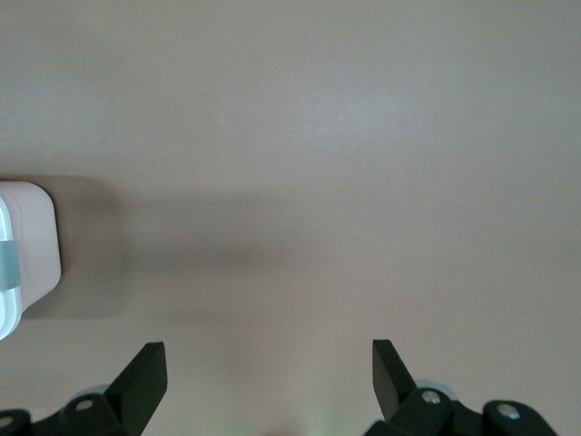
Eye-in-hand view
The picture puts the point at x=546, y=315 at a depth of 63.2 centimeters.
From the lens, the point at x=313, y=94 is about 55.9 centimeters away.
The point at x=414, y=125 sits 56.8 centimeters from the camera.
